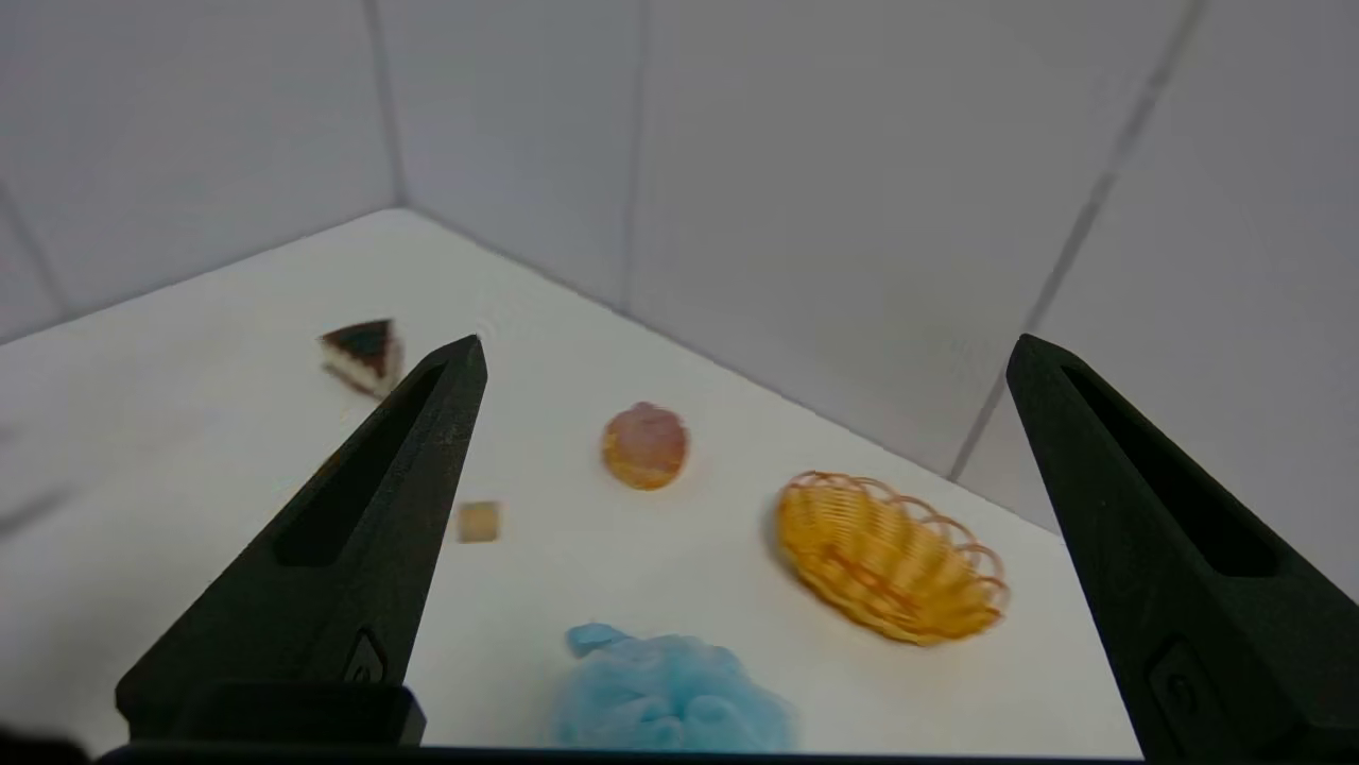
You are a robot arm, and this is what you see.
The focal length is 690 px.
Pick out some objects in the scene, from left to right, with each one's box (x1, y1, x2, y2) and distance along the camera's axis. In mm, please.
chocolate cake slice: [320, 319, 402, 398]; 638 mm
small beige block: [458, 502, 499, 543]; 548 mm
blue mesh bath sponge: [552, 624, 793, 752]; 357 mm
yellow wicker basket: [777, 472, 1009, 645]; 531 mm

